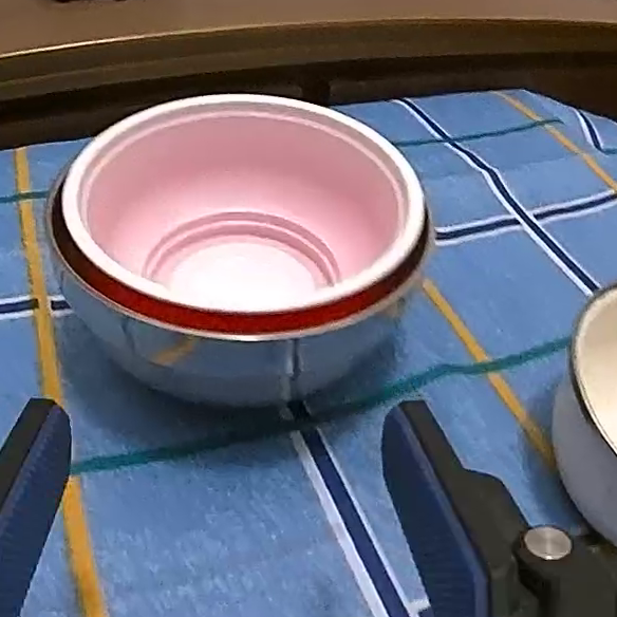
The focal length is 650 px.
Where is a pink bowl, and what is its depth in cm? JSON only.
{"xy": [243, 221], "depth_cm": 26.4}
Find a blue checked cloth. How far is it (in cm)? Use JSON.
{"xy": [217, 575], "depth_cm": 17.0}
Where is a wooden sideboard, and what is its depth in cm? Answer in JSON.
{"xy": [111, 36], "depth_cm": 36.2}
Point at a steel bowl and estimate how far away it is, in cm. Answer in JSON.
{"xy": [217, 353], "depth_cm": 16.8}
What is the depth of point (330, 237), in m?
0.250
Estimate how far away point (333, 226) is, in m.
0.248
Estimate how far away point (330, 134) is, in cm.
24.1
